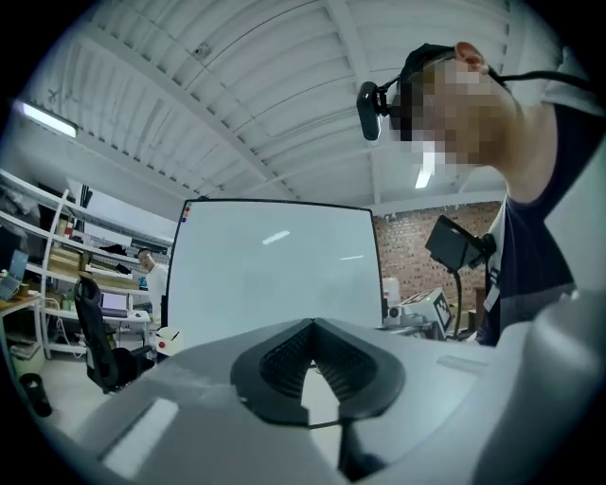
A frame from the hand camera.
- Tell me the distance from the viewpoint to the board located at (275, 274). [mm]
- about 682 millimetres
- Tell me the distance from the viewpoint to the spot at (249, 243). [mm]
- about 699 millimetres
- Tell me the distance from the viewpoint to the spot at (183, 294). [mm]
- about 571 millimetres
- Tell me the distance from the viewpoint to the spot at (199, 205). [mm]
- about 705 millimetres
